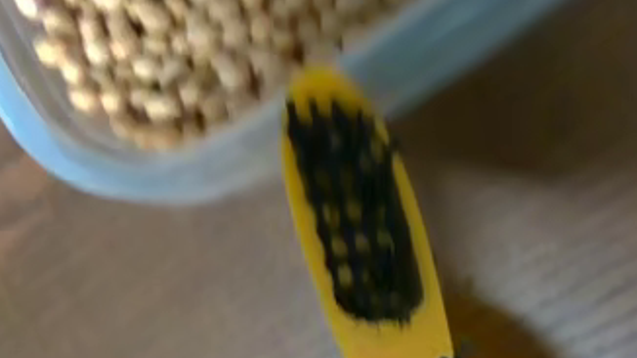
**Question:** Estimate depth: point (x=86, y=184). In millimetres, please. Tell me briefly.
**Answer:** Maybe 123 mm.

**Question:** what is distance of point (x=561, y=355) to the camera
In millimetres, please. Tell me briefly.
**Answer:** Somewhere near 169 mm.

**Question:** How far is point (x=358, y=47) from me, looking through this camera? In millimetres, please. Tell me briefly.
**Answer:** About 106 mm.

